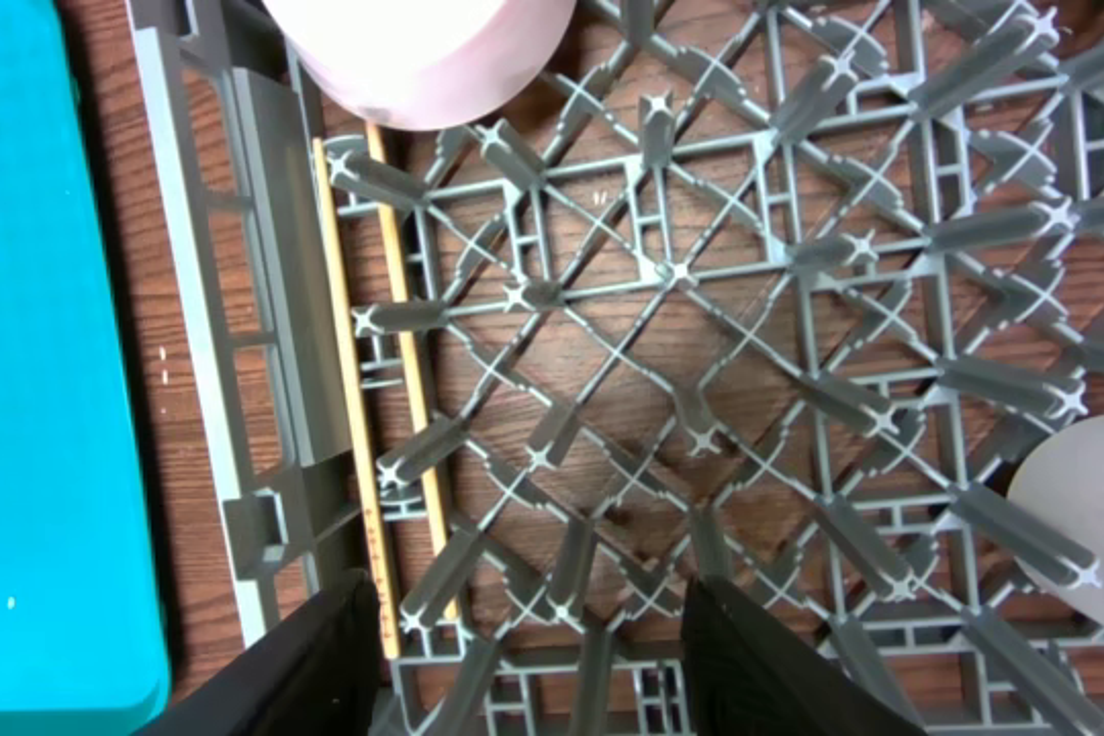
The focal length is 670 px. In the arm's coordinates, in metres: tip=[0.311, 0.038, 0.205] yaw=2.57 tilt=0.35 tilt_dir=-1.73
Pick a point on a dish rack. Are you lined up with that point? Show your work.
Dish rack: pixel (937, 201)
Where the gripper would land: (599, 393)
Gap right in the picture ~ 0.131 m
Gap up in the picture ~ 0.082 m
Picture right, in the arm's axes = (cos(yaw), sin(yaw)) = (cos(2.57), sin(2.57)) = (-0.841, 0.541)
Picture up, in the arm's axes = (-sin(yaw), cos(yaw)) = (-0.541, -0.841)
Move = gap right * picture right + gap up * picture up = 0.131 * (-0.841, 0.541) + 0.082 * (-0.541, -0.841) = (-0.155, 0.002) m
Target = tip + move = (0.311, 0.038) + (-0.155, 0.002) = (0.156, 0.040) m
Length of the move = sqrt((-0.155)**2 + 0.002**2) = 0.155 m
Lined up (within 0.02 m)? 0.155 >= 0.02, so no
